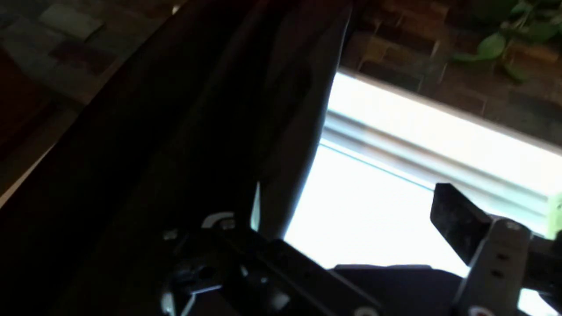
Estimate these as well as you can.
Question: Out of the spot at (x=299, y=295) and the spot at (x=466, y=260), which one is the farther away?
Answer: the spot at (x=466, y=260)

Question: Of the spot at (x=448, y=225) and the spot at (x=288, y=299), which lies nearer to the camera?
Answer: the spot at (x=288, y=299)

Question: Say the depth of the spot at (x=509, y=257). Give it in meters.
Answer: 0.091m

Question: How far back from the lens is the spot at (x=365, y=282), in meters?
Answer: 0.089m

